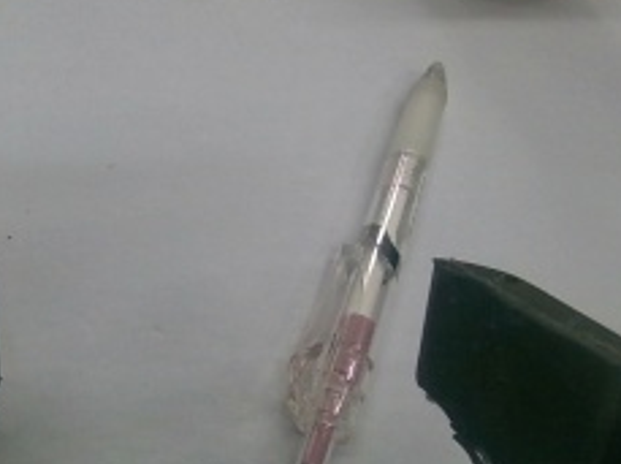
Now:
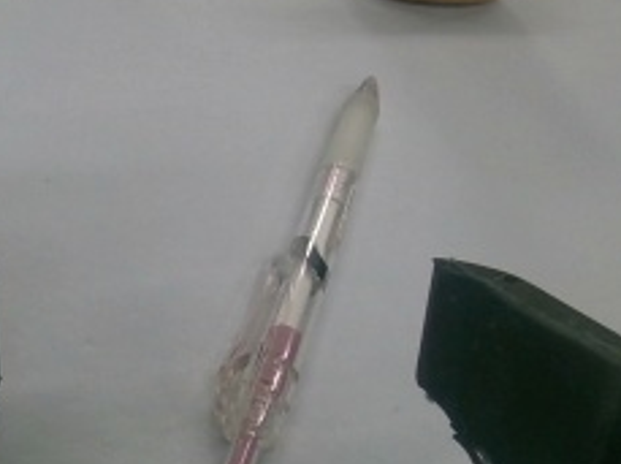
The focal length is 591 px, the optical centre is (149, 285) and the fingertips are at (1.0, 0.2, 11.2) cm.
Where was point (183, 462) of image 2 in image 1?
[255, 452]
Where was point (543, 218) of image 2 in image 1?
out of view
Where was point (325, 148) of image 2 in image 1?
[392, 136]
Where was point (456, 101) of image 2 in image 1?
[527, 87]
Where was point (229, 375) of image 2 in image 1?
[300, 365]
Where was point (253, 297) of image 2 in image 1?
[322, 286]
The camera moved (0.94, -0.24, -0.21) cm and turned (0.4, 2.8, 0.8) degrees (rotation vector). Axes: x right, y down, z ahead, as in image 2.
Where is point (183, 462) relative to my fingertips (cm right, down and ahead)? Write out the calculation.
Same point in image 1: (255, 452)
Lens distortion: small
Corrected for the turn = (255, 452) rotated by (-0.4, -2.8, -0.8) degrees = (228, 454)
Parallax in x = 228 - 183 = 45 px
Pixels from centre = 228 - 149 = 79 px
Depth = (focal length * move right - pixels from centre * move ahead) / parallax = (591 * 0.94 - 79 * (-0.21)) / 45 = (555.54 - (-16.59)) / 45 = 572.13 / 45 = 12.7 cm
Right of the camera = (x - centre x) * depth / focal length = (183 - 149) * 12.7 / 591 = 0.7 cm
Down from the camera = (y - centre y) * depth / focal length = (462 - 285) * 12.7 / 591 = 3.8 cm
From the fingertips = (right, down, depth) - fingertips = (0.7, 3.8, 12.7) - (1.0, 0.2, 11.2) = (-0.3, 3.6, 1.5) cm
Between the fingers? no
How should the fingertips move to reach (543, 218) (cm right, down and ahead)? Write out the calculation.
Same point in image 1: out of view, so can't triangulate
Depth by eye: about 19.1 cm
Right of the camera: about 12.9 cm
Down from the camera: about -2.2 cm
From the fingertips = (right, down, depth) - fingertips = (12.9, -2.2, 19.1) - (1.0, 0.2, 11.2) = (11.9, -2.4, 7.9) cm
Between the fingers? no
